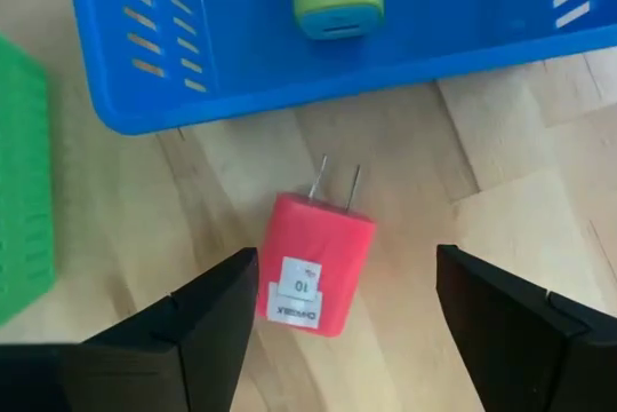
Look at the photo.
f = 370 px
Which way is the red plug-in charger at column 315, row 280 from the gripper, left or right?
Left for the red plug-in charger at column 315, row 280.
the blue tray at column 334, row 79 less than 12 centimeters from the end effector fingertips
Yes.
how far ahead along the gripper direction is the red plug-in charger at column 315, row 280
0.6 centimeters in the pointing direction.
